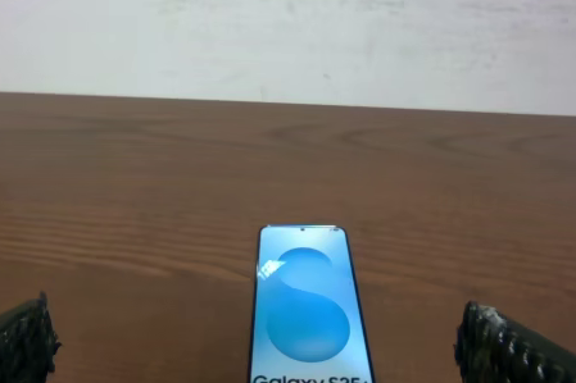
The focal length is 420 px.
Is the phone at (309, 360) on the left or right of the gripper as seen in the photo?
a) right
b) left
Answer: a
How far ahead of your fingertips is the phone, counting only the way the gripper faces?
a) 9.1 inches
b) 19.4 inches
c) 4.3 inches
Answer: c
